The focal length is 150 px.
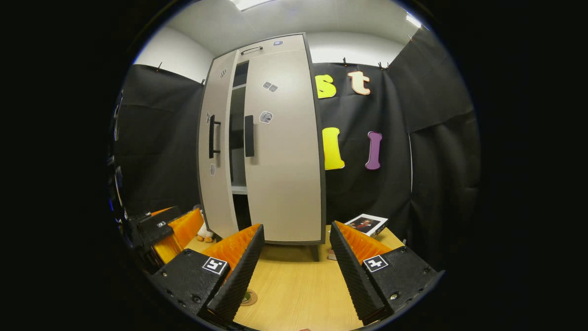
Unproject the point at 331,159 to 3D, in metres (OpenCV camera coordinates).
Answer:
(0.240, -0.048, 0.940)

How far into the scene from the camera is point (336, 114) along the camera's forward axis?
916mm

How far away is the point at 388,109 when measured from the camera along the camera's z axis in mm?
838

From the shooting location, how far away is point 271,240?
417 millimetres

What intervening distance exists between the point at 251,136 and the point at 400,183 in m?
1.02

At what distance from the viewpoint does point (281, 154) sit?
1.371 feet

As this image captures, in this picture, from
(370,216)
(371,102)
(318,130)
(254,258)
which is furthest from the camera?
(371,102)

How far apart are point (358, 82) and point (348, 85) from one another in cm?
10.2

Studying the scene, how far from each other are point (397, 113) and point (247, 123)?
103.0cm

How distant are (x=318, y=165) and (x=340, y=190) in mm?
619

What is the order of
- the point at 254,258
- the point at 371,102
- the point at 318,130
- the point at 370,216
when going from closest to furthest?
the point at 254,258 < the point at 318,130 < the point at 370,216 < the point at 371,102

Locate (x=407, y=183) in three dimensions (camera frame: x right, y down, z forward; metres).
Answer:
(0.835, 0.130, 0.831)

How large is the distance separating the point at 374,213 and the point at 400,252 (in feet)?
3.42

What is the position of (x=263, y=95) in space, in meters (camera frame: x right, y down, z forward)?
(-0.097, -0.257, 0.422)

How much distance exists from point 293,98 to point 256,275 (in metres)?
0.65

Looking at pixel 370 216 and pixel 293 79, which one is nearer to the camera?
pixel 293 79

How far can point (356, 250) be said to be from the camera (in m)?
0.09

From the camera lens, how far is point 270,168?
0.42 meters

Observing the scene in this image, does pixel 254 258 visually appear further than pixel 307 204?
No

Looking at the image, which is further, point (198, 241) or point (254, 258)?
point (198, 241)

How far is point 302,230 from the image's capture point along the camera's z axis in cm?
40.4

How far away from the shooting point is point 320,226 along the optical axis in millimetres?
398

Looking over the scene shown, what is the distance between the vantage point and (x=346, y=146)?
920 mm
